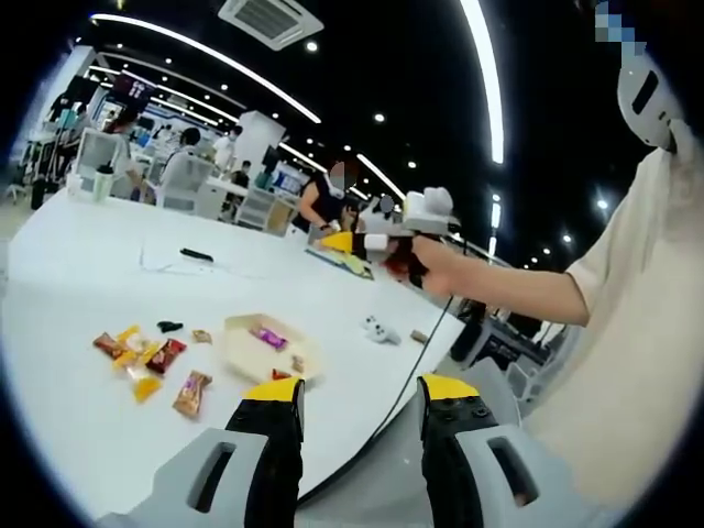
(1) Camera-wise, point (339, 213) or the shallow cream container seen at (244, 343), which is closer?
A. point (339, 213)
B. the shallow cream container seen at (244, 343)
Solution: B
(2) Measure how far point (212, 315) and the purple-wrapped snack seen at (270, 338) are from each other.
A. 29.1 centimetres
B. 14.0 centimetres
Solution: B
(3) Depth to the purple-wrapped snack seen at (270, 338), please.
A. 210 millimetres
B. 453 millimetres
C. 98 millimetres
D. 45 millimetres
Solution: B
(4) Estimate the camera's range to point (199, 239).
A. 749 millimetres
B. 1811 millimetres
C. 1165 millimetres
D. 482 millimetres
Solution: A
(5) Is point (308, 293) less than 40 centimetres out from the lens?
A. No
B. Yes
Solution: A
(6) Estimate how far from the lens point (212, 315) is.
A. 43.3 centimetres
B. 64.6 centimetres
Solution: A
